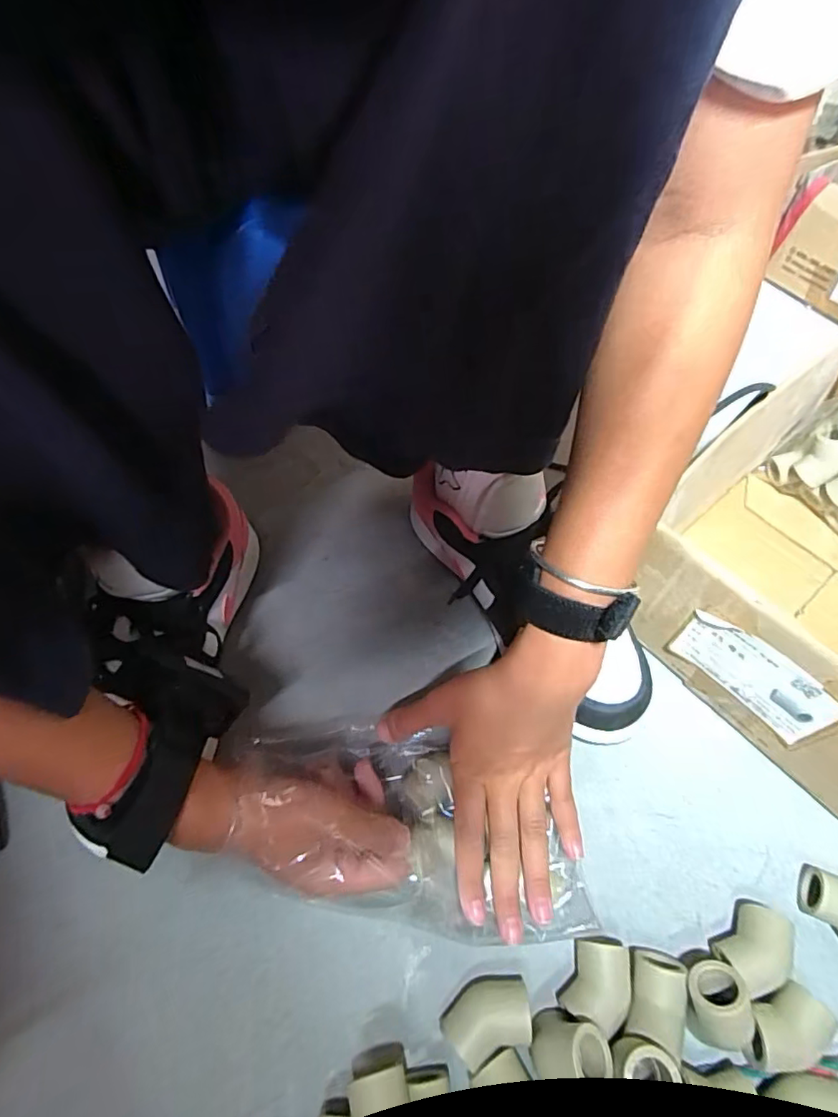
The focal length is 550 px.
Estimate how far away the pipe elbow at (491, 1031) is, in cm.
29.7
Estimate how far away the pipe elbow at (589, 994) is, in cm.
30.6
